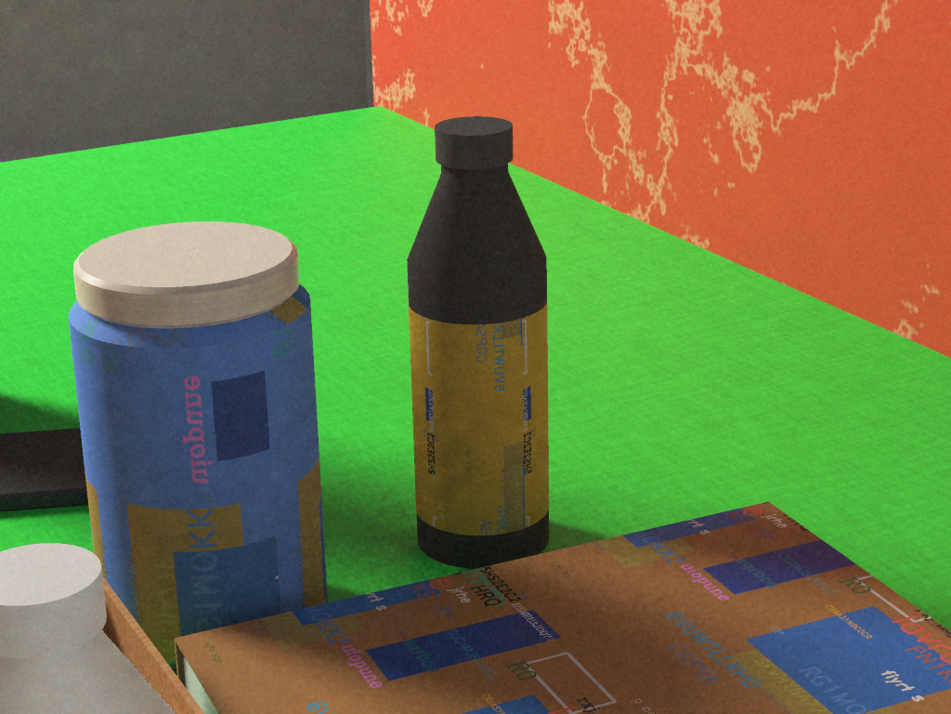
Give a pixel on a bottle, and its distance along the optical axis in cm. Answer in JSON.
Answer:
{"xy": [478, 357], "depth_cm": 71.9}

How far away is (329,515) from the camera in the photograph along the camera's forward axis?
2.628ft

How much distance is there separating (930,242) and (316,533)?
0.41m

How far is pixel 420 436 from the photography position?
2.449 feet

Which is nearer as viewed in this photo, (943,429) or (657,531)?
(657,531)

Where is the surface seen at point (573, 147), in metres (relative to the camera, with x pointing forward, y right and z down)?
(1.247, 0.066, -0.140)

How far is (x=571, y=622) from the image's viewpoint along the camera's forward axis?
2.143 ft

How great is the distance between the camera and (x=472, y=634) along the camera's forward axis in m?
0.65

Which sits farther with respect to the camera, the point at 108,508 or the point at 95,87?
the point at 95,87

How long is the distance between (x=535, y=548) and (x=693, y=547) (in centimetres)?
8.0

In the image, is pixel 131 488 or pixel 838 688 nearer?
pixel 838 688

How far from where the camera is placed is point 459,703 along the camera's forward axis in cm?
60.5

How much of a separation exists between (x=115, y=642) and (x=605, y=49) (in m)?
0.66

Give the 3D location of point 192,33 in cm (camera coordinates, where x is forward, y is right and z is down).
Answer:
(206.6, -31.4, -35.8)

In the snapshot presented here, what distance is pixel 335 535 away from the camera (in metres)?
0.78

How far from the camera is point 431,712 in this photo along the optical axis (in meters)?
0.60

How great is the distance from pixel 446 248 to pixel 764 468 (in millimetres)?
210

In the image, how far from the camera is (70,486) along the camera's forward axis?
32.04 inches
